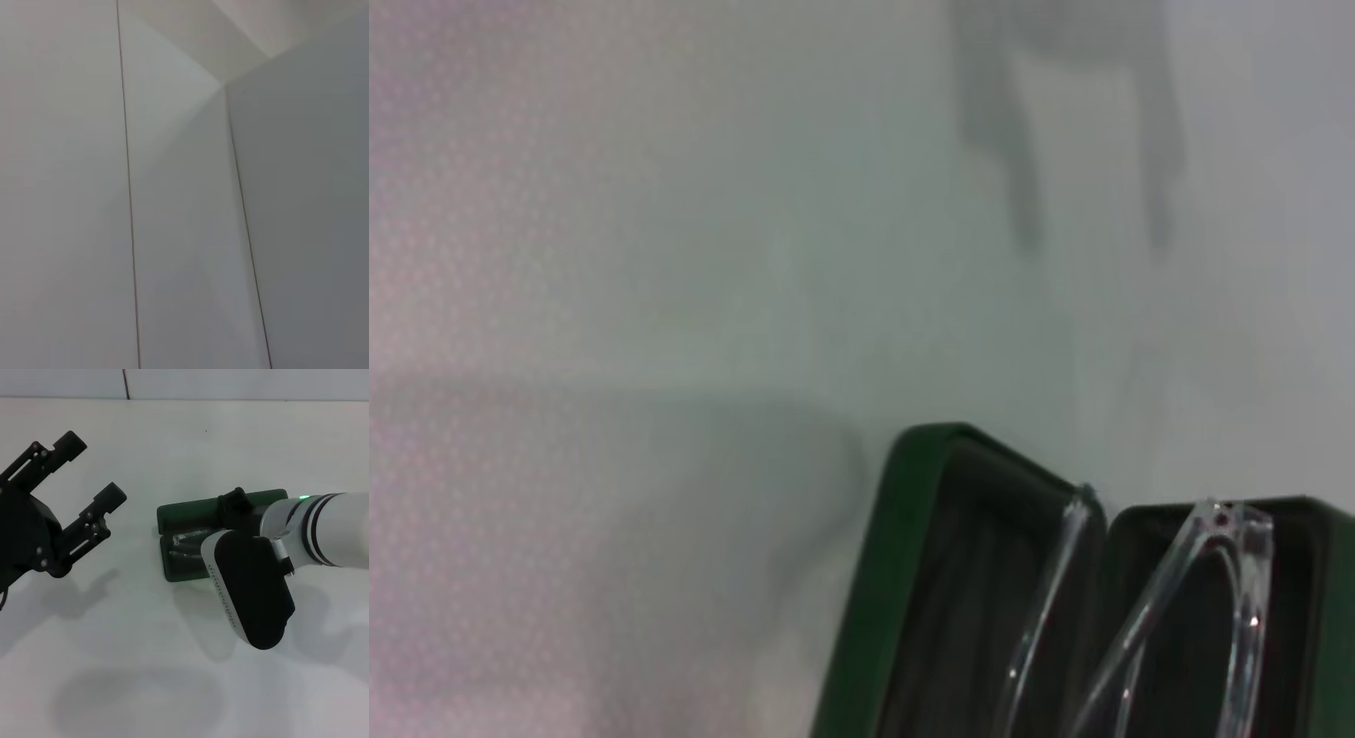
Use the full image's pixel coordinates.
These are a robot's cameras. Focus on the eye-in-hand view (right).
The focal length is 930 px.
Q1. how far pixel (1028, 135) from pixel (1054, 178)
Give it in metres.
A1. around 0.014 metres

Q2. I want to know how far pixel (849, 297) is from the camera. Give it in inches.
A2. around 8.1 inches

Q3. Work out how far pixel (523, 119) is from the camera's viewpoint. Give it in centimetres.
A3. around 16.1 centimetres

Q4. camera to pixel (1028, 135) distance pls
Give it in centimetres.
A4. around 25.4 centimetres

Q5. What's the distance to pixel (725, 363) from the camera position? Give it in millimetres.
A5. around 182 millimetres

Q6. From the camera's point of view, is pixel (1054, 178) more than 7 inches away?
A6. yes

